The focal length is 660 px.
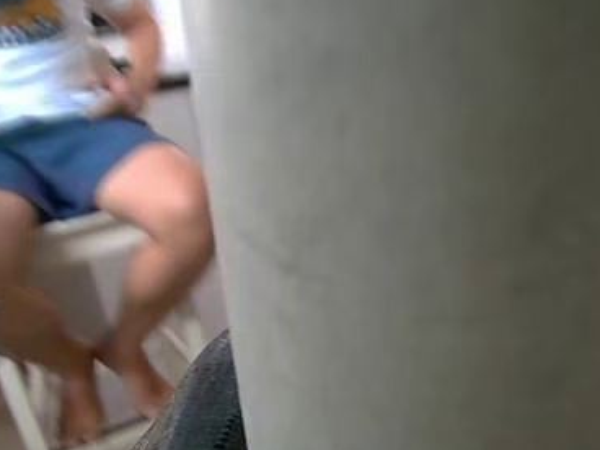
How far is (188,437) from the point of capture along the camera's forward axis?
0.208 ft

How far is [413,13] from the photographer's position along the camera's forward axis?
0.147 ft

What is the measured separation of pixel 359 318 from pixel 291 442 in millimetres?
12

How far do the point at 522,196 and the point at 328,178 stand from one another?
0.015 metres

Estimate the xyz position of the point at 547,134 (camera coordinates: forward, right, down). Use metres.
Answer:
(0.046, 0.017, -0.006)

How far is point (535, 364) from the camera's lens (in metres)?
0.053

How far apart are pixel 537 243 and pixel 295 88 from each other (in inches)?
0.85

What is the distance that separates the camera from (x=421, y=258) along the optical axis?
52 millimetres

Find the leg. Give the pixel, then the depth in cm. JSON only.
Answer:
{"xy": [488, 194], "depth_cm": 4.8}

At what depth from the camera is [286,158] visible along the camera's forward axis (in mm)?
53

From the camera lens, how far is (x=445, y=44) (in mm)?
45

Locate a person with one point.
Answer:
(15, 114)

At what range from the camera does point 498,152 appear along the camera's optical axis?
47 millimetres

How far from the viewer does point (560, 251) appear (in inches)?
1.93

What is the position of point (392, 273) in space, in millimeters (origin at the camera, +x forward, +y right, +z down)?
(53, 8, 4)
